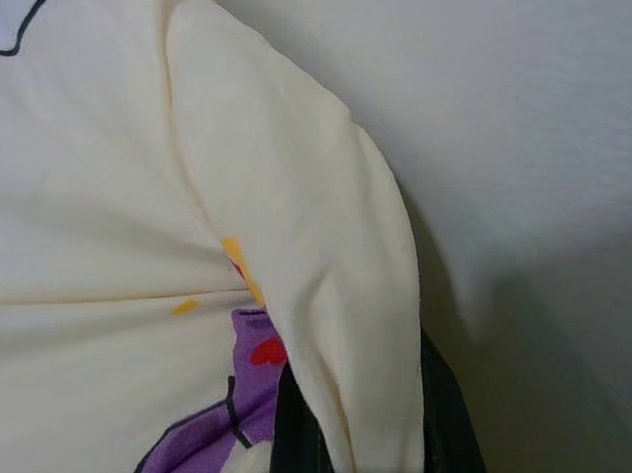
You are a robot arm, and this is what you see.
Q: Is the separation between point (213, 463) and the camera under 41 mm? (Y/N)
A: N.
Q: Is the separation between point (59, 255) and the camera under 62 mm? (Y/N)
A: N.
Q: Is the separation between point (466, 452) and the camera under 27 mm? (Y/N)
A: N.
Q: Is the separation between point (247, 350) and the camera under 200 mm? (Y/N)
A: Y.
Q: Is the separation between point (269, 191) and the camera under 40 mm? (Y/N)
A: N.
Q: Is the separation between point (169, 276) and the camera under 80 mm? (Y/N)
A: N.
